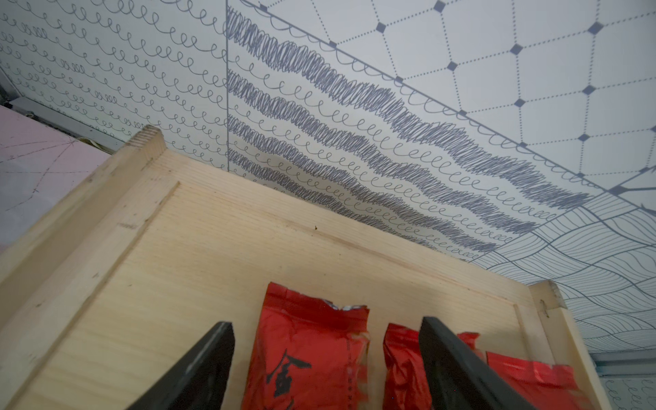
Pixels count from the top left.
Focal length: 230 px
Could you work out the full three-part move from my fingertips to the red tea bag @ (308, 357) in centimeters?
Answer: left by 0.7 centimeters; down by 0.7 centimeters; back by 0.6 centimeters
